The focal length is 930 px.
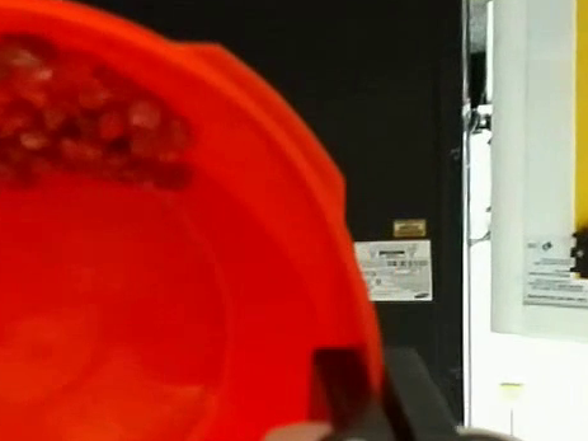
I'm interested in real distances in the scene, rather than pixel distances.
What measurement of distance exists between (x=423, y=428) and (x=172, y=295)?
2.97 inches

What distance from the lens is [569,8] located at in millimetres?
1086

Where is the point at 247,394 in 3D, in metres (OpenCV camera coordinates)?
(-0.010, 0.037, 0.197)

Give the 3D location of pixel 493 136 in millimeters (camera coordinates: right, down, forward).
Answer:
(235, -98, 1157)

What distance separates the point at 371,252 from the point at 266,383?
990 millimetres

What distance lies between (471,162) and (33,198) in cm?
101.0

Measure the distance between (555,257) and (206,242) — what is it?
970mm

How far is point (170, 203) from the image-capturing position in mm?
191

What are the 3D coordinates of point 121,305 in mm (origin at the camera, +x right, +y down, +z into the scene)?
(-37, 18, 196)

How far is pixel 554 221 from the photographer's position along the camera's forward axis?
1.109 metres

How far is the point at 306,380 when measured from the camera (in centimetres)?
18.7

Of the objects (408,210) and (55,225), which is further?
(408,210)

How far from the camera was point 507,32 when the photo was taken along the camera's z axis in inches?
44.93

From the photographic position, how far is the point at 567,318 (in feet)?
3.607

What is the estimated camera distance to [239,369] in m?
0.197

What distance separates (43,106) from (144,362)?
0.060 metres

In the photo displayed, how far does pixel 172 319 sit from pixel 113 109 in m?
0.049

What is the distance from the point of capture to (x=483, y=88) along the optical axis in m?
1.160

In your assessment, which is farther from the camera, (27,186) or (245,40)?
(245,40)

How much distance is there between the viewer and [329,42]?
119.2 cm
